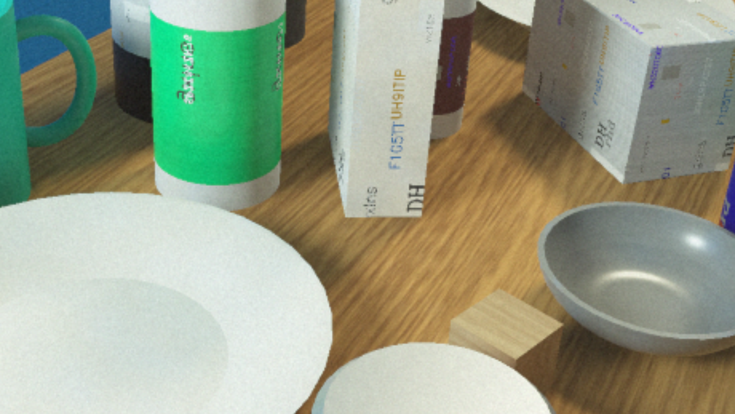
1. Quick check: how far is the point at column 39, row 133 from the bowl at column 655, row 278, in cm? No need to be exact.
They're about 30 centimetres apart.
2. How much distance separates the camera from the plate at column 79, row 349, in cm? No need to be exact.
The camera is 43 centimetres from the plate at column 79, row 349.
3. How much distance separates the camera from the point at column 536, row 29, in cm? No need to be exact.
64 centimetres, roughly.
